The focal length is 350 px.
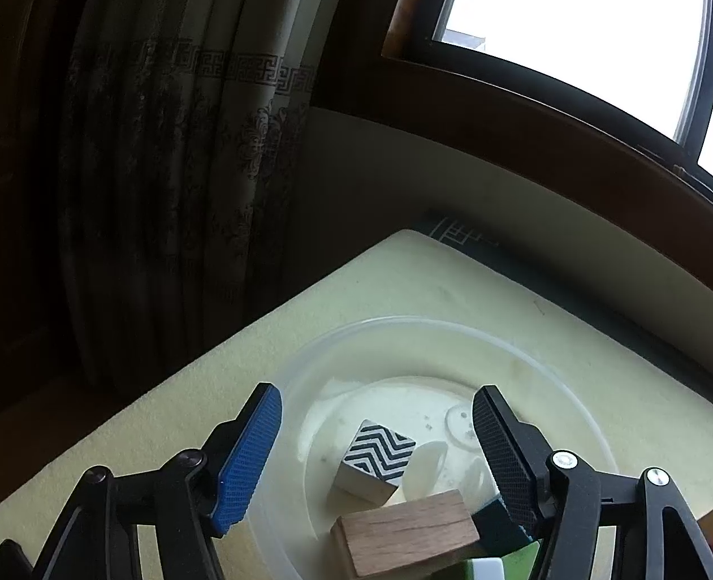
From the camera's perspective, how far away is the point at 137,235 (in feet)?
1.85

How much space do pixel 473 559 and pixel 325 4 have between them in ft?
2.22

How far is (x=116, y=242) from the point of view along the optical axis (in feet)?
1.87

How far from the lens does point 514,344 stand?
11.66 inches

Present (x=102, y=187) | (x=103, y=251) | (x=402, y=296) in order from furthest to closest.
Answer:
(x=103, y=251) → (x=102, y=187) → (x=402, y=296)

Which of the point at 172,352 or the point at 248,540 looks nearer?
the point at 248,540

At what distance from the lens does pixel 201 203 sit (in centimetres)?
57.6

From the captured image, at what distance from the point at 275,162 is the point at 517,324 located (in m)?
0.46

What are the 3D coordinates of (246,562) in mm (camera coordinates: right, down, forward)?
(-52, 121, 115)

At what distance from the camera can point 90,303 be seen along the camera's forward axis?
0.65 m

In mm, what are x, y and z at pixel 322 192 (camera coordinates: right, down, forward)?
(-64, -179, 624)

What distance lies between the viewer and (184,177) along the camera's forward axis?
545 mm

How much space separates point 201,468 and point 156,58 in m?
0.62

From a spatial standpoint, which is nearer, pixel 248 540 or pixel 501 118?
pixel 248 540

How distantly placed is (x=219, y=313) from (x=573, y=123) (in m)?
0.69

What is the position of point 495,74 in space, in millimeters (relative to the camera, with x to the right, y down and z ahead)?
(222, -356, 459)

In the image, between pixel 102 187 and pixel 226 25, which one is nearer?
pixel 226 25

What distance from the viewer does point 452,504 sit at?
0.437 ft

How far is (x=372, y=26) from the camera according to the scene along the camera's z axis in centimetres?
44.7

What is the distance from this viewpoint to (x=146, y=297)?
636 millimetres

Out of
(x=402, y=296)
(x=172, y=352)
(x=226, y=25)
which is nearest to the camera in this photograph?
(x=402, y=296)

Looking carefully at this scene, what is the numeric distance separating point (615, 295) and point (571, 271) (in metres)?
0.08

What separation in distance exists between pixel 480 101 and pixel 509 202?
0.15 m
